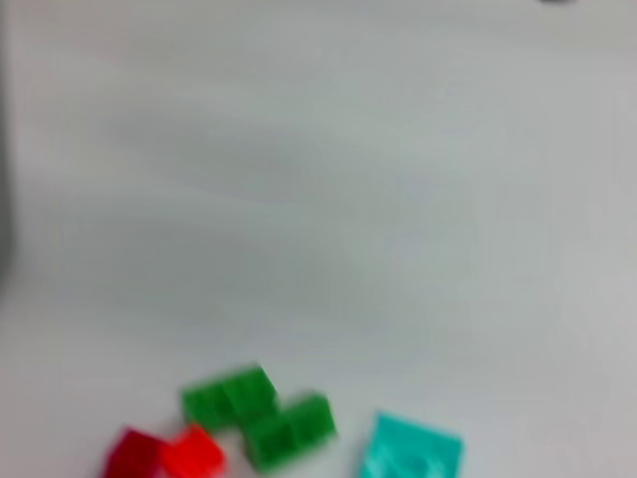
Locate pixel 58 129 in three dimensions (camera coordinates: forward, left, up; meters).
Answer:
(0.420, 0.129, 0.055)

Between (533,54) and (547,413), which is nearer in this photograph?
(547,413)

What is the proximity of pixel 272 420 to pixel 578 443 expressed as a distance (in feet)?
0.372

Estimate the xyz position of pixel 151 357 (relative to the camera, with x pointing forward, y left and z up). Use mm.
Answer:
(321, 63, -45)

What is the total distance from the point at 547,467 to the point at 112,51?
32.0cm

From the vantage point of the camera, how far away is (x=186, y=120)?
1.438 ft

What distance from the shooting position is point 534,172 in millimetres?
439

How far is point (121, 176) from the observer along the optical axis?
0.399 meters

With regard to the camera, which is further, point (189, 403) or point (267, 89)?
point (267, 89)

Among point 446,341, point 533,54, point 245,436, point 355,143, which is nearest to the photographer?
point 245,436

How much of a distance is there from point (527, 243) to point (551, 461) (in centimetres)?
11.7

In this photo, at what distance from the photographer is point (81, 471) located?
282 millimetres

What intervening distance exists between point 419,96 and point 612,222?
126mm

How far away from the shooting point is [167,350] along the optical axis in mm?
325

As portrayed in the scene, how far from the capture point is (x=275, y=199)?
0.401 m

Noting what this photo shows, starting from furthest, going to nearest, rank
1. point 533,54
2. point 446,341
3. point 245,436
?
1. point 533,54
2. point 446,341
3. point 245,436

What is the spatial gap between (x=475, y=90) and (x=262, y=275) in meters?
0.196

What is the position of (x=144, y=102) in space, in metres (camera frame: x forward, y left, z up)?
(0.447, 0.091, 0.072)

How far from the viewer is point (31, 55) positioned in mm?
466

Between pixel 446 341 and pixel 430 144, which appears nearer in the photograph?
pixel 446 341

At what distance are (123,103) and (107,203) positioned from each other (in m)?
0.081

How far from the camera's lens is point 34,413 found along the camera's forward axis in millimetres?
296

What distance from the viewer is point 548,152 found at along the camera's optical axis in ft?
1.488
